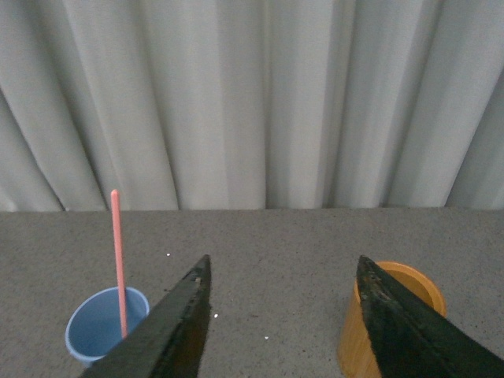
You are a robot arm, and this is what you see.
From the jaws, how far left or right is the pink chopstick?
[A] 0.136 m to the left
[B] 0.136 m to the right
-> A
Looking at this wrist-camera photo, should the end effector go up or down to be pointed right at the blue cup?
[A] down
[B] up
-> A
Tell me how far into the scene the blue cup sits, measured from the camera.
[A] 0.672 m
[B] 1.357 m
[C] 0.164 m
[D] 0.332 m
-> D
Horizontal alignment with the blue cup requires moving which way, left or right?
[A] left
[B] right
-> A
